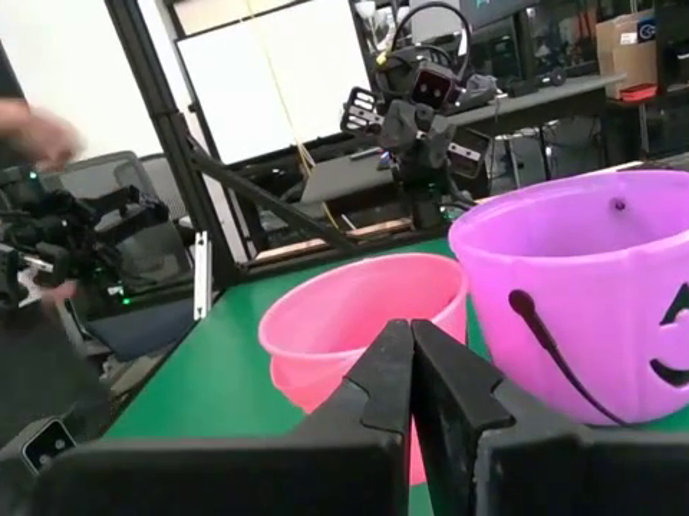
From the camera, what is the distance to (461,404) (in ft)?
0.215

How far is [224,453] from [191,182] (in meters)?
0.777

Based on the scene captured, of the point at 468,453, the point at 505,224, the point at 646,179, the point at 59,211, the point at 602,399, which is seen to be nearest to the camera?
the point at 468,453

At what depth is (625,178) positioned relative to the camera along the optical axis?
1.146 ft

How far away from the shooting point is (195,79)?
9.352ft

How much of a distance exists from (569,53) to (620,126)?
44.8 centimetres

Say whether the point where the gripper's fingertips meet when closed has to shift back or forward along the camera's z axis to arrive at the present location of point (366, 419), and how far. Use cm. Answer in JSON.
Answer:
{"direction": "back", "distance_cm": 4.7}

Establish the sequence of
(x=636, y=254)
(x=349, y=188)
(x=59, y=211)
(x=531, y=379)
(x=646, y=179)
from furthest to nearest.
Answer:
(x=349, y=188), (x=59, y=211), (x=646, y=179), (x=531, y=379), (x=636, y=254)

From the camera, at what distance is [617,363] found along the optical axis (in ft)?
0.825

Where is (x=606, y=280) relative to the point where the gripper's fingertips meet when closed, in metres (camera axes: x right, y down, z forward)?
(0.117, -0.008, 0.121)

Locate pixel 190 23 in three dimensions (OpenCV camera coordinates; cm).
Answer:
(-89.3, -136.3, 275.4)

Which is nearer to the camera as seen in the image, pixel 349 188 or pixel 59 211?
pixel 59 211

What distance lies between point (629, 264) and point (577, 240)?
0.168m

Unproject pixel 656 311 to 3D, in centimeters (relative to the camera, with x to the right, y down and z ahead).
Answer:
(16.4, 2.8, 23.5)

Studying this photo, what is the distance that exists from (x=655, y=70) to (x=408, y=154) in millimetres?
2109

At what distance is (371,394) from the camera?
69 millimetres

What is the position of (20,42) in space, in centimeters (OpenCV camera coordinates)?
(-155.8, -104.2, 232.3)

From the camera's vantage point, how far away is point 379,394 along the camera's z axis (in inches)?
2.71

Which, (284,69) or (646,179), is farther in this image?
(284,69)

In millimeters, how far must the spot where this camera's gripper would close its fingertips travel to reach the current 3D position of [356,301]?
278

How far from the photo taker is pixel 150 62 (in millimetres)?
730

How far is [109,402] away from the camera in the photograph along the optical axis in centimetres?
53.7

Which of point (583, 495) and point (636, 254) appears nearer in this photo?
point (583, 495)

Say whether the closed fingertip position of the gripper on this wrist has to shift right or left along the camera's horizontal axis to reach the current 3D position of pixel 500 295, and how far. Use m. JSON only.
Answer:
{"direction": "right", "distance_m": 0.077}

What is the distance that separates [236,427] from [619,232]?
366mm

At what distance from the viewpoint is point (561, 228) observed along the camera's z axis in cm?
38.3

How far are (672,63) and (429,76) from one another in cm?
223.5
